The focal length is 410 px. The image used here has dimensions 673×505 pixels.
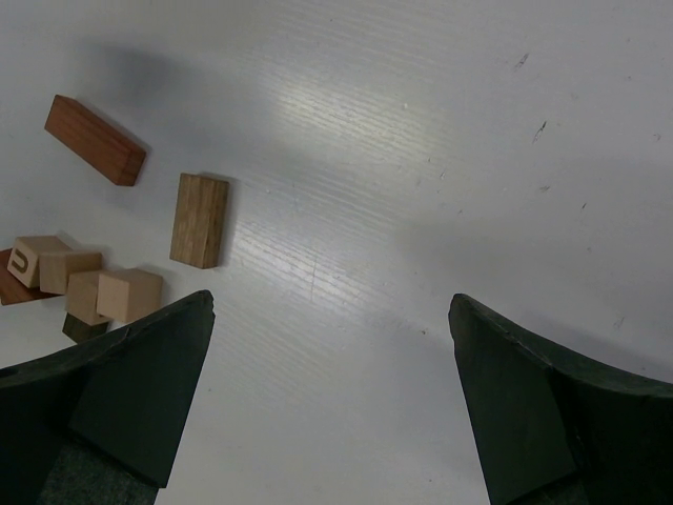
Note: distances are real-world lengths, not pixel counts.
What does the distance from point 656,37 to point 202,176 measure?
0.252 m

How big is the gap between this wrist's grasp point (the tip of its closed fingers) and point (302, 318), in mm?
117

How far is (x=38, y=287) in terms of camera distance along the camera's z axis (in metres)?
0.320

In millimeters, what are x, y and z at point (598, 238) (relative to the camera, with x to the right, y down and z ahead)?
(123, -6, 198)

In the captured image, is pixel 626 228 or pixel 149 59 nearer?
pixel 626 228

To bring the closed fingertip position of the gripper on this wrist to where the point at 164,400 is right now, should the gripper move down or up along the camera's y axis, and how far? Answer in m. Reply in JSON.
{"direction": "down", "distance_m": 0.022}

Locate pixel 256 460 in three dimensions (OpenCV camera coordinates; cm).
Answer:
(-6.2, 14.5, 28.4)

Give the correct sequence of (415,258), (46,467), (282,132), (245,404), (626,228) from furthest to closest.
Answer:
1. (245,404)
2. (282,132)
3. (415,258)
4. (626,228)
5. (46,467)

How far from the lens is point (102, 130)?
0.292 metres

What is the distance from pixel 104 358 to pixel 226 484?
10.18 inches

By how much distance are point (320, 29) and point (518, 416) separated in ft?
0.761

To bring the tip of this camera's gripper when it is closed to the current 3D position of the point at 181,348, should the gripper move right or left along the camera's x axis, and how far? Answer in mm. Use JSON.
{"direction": "left", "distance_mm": 43}

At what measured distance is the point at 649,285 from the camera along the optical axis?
192mm

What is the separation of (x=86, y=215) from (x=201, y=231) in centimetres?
12.7

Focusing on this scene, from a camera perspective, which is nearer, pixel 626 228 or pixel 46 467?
pixel 46 467

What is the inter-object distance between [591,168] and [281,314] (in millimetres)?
192

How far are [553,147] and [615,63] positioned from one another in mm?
45

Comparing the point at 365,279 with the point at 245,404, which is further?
the point at 245,404

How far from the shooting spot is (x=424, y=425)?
0.238 meters

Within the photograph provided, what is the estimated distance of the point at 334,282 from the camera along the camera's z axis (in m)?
0.252

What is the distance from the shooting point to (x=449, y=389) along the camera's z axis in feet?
0.757

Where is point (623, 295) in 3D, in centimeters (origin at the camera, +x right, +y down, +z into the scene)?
(13.4, 2.1, 19.6)

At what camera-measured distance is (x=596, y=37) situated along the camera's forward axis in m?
0.192

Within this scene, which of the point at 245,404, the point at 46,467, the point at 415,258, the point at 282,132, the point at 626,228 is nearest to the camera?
the point at 46,467

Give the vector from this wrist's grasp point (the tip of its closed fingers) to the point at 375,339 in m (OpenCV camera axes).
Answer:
(0.024, 0.034, 0.096)

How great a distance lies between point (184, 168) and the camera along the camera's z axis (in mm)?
286

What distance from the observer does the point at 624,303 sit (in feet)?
0.645
